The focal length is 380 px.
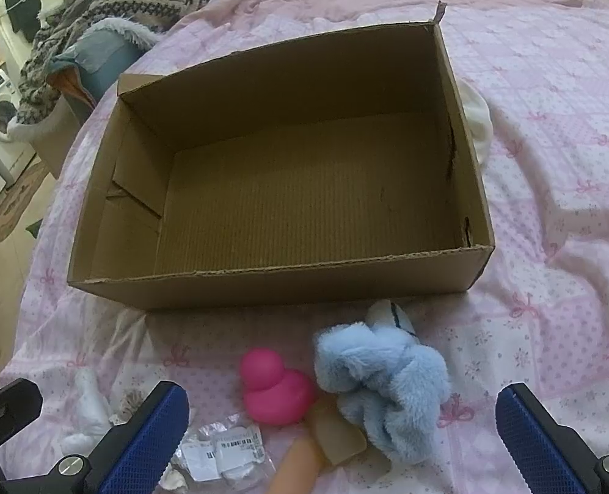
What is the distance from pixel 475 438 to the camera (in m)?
0.169

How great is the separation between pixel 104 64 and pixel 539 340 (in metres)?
0.760

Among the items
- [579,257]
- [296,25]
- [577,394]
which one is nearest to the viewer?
[577,394]

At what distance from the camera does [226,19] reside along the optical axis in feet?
2.938

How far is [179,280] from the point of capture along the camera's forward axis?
22.0cm

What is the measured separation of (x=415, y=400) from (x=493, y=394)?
0.218 ft

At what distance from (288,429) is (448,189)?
0.214 m

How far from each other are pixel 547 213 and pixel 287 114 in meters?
0.253

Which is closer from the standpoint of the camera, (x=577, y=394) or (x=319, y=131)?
(x=577, y=394)

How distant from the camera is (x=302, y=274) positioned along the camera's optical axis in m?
0.208

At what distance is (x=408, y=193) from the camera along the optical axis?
0.296 metres

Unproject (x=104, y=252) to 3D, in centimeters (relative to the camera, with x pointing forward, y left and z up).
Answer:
(27.9, 16.5, -0.2)

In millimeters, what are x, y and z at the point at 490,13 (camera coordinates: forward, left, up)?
(693, -420, 578)

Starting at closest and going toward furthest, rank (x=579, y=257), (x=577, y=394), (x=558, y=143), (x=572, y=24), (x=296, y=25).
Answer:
(x=577, y=394), (x=579, y=257), (x=558, y=143), (x=572, y=24), (x=296, y=25)

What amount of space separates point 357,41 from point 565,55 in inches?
19.03

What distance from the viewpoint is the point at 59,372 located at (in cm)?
29.1

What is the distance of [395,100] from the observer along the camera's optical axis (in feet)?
1.025

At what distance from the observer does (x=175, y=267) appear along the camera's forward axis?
33.3cm

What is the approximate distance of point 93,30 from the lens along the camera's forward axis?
1.879ft

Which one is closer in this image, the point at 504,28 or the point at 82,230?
the point at 82,230

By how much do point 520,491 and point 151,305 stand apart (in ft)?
0.953

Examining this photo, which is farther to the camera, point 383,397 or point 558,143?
point 558,143

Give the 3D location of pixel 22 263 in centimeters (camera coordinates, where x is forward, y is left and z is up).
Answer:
(140.3, 133.6, -3.8)
